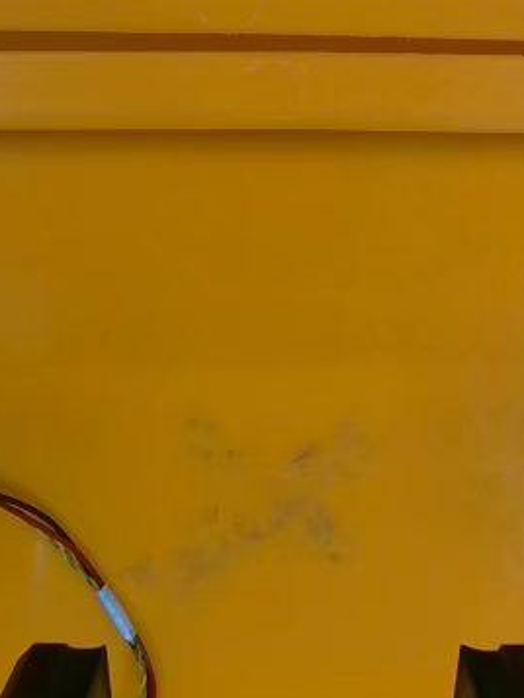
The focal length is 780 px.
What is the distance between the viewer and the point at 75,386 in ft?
0.805

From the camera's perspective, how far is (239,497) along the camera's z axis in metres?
0.263

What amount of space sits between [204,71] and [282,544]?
0.572 feet

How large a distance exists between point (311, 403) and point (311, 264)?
0.046 meters

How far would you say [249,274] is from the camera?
0.753ft

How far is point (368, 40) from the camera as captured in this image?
0.478ft

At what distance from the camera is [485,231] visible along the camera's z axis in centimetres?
22.4

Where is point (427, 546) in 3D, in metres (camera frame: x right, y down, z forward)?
(0.057, 0.068, 0.271)

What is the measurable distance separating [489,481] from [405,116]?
0.151 metres

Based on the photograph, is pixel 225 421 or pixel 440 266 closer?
pixel 440 266

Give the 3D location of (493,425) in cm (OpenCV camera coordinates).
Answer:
(7.5, 2.5, 25.1)

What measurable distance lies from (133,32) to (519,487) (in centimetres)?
19.4

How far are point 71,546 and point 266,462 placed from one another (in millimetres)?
74

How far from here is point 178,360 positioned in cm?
24.2

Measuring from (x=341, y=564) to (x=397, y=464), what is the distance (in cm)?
4.4

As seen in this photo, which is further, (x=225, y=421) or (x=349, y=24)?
(x=225, y=421)

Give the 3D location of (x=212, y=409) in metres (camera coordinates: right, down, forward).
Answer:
(-0.016, 0.019, 0.249)

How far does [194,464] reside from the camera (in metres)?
0.257

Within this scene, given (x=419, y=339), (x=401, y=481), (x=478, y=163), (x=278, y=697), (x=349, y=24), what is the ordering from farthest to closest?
(x=278, y=697)
(x=401, y=481)
(x=419, y=339)
(x=478, y=163)
(x=349, y=24)

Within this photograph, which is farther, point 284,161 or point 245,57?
point 284,161

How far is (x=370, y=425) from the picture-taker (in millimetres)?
251

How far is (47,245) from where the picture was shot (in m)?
0.226

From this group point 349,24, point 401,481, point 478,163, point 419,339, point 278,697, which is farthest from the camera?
point 278,697
